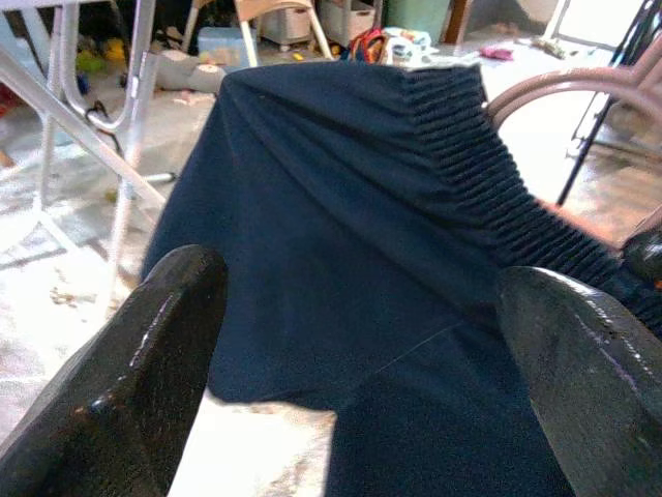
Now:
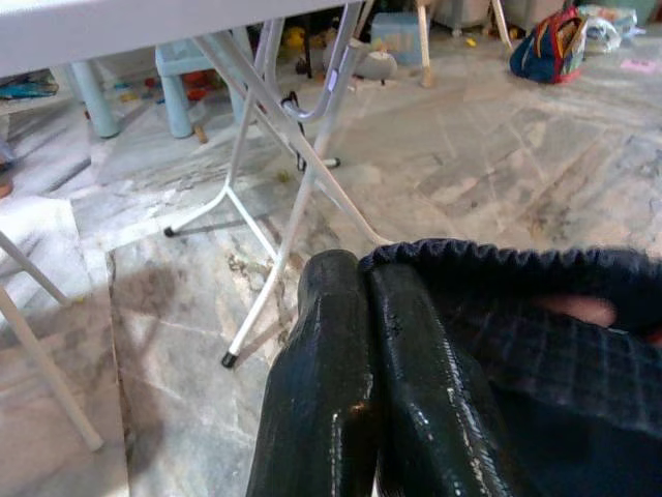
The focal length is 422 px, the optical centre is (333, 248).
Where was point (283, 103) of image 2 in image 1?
[88, 113]
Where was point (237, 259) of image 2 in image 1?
[62, 291]
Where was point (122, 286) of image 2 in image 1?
out of view
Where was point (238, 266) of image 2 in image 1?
[64, 298]
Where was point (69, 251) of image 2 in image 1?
out of view
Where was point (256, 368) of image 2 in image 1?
hidden
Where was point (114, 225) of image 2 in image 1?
out of view
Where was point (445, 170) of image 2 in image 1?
hidden
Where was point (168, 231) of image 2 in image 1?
out of view
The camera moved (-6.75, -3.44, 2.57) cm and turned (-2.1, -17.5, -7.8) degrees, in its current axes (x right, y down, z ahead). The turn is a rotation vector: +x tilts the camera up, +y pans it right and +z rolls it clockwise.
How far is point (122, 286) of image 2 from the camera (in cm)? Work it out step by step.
Same point in image 1: out of view, so can't triangulate
Depth by eye ≈ 110.7 cm
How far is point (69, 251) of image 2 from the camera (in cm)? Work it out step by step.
Same point in image 1: out of view, so can't triangulate
Depth by eye ≈ 121.3 cm
